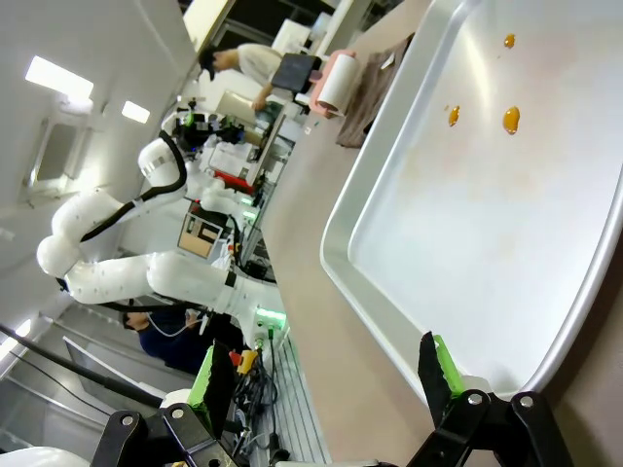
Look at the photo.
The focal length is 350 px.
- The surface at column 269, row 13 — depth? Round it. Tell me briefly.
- From the lens, the surface at column 269, row 13 is about 551 cm away.
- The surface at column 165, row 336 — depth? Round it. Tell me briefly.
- From the lens, the surface at column 165, row 336 is about 256 cm away.
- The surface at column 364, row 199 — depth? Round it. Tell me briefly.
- From the lens, the surface at column 364, row 199 is about 37 cm away.
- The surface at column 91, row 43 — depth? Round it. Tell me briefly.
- From the lens, the surface at column 91, row 43 is about 221 cm away.
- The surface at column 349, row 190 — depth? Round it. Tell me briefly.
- From the lens, the surface at column 349, row 190 is about 37 cm away.
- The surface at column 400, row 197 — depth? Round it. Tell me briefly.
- From the lens, the surface at column 400, row 197 is about 31 cm away.
